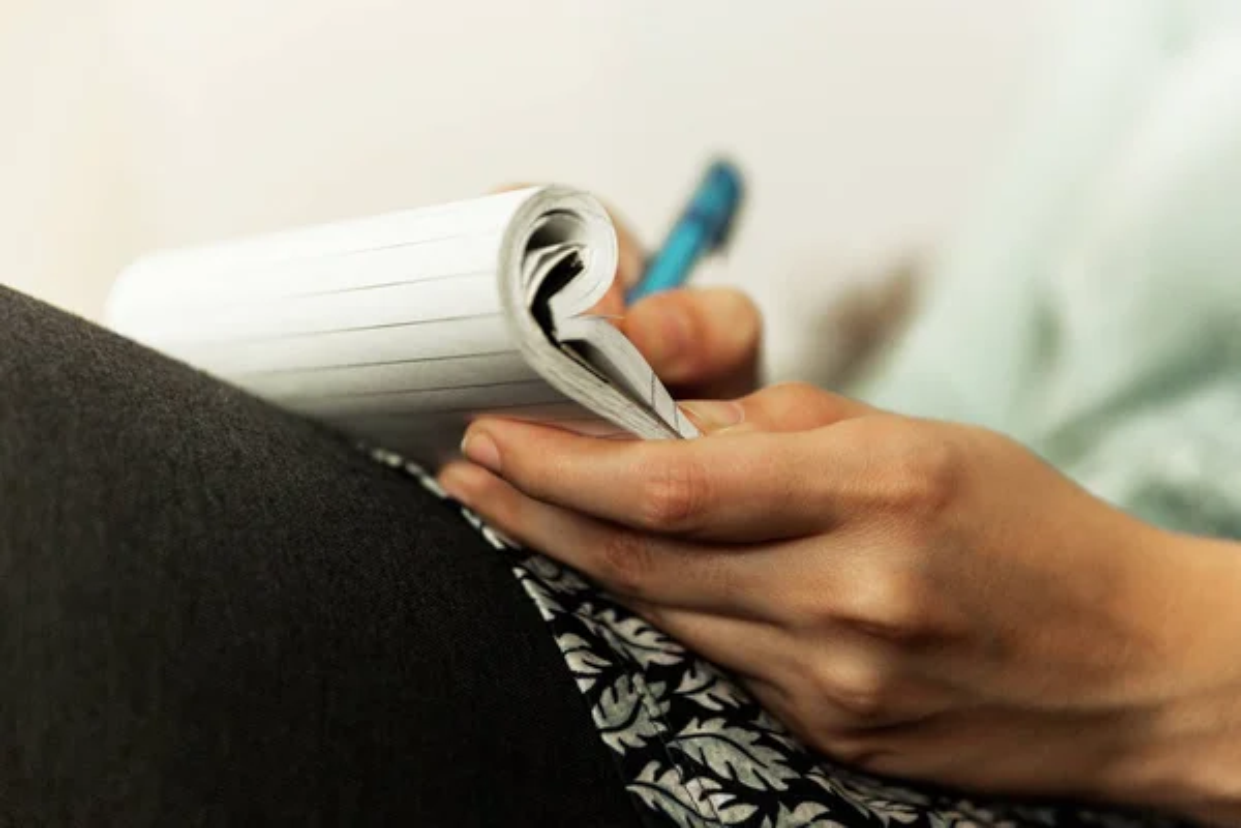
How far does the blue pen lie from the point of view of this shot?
458 millimeters
